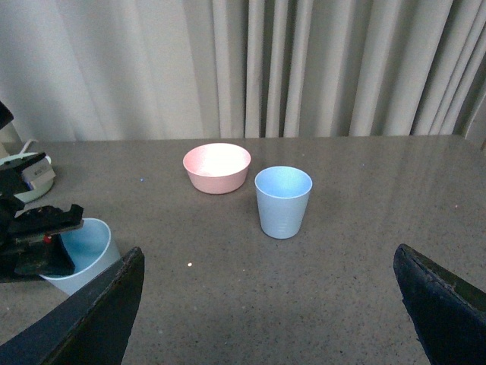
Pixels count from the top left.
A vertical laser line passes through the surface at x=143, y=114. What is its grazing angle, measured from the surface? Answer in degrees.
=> ~4 deg
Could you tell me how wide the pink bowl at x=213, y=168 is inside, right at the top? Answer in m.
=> ~0.116 m
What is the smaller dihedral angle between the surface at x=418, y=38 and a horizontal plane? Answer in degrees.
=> ~86 deg
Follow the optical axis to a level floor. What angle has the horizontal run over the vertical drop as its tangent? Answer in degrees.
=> ~57 deg
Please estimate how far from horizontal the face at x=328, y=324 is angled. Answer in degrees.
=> ~0 deg
